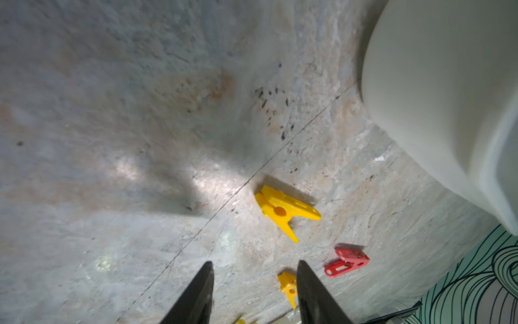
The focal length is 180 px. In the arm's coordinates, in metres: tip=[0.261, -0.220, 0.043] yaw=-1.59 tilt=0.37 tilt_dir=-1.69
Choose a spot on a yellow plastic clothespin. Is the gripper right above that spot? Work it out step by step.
Yellow plastic clothespin: pixel (279, 206)
Going straight down, the gripper lands at: (237, 219)
Offset right in the image ≈ 0.026 m
Offset up in the image ≈ 0.011 m
Image right, in the arm's axes = (cos(yaw), sin(yaw)) = (cos(-1.59), sin(-1.59)) = (-0.019, -1.000)
Image up, in the arm's axes = (-sin(yaw), cos(yaw)) = (1.000, -0.019)
Move = offset right · image right + offset up · image up = 0.026 · (-0.019, -1.000) + 0.011 · (1.000, -0.019) = (0.011, -0.026) m
Target = tip + move = (0.261, -0.220) + (0.011, -0.026) = (0.272, -0.246) m
Distance to move = √(0.011² + (-0.026)²) = 0.028 m
Lined up (within 0.02 m)? 0.028 ≥ 0.02, so no
